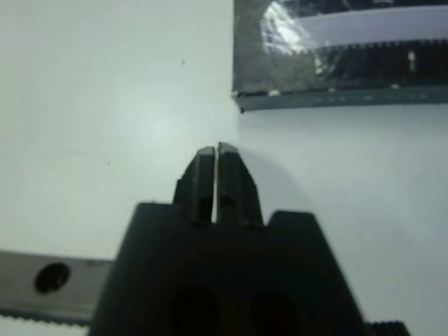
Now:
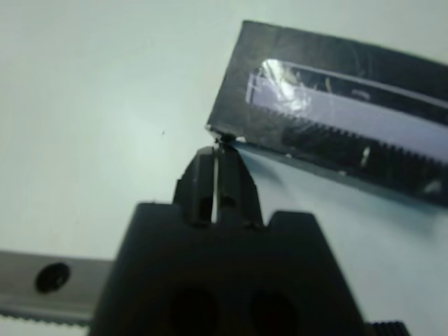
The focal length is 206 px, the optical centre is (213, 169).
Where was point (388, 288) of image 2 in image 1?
[438, 183]
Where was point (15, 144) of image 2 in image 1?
[39, 92]
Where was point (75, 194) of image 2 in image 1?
[104, 131]
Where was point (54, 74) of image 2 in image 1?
[69, 14]
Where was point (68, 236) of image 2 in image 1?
[102, 173]
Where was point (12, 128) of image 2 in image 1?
[34, 77]
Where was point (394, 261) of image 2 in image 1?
[443, 154]
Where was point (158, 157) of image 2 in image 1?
[183, 81]
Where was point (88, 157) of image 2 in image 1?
[112, 92]
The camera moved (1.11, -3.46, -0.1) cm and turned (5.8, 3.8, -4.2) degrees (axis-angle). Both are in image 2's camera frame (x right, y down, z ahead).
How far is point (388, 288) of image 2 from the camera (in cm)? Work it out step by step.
Same point in image 1: (438, 183)
Lens distortion: too large to triangulate
Depth ≈ 9.8 cm
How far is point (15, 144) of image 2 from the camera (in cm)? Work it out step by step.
Same point in image 1: (39, 92)
Lens distortion: too large to triangulate
Depth ≈ 15.5 cm
